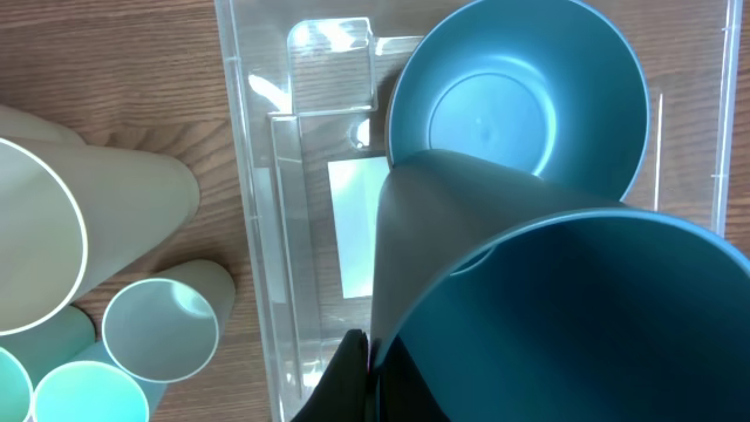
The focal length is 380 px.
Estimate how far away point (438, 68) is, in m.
0.27
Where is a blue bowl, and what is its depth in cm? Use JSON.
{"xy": [522, 92], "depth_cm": 29.1}
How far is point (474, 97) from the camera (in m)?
0.29
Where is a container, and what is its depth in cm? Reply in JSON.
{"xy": [316, 53], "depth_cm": 31.2}
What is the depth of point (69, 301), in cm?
17.3
